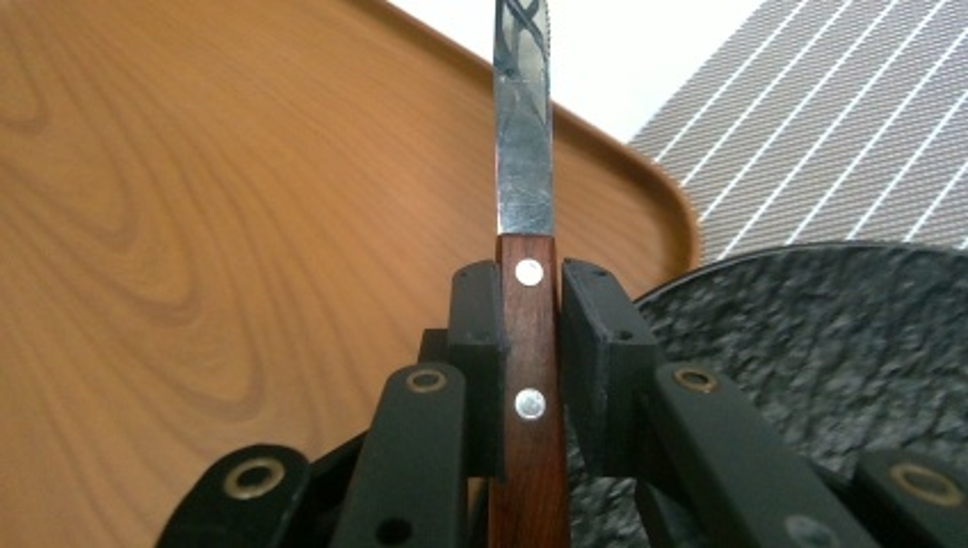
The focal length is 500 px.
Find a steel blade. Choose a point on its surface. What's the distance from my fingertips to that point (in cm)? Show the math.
Where the fingertips would meet: at (522, 302), depth ≈ 11.2 cm
Steel blade: at (521, 39), depth ≈ 11.8 cm
Forward = object depth - fingertip depth = 11.8 - 11.2 = 0.6 cm
Right of the fingertips ≈ 0.0 cm
Down from the fingertips ≈ -6.2 cm
Straight-line distance = √(forward² + right² + down²) = √(0.6² + 0.0² + (-6.2)²) = 6.2 cm
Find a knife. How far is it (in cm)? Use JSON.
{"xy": [528, 492], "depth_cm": 8.0}
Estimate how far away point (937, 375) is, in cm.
12.5
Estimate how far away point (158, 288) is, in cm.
18.6
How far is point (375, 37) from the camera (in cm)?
21.7
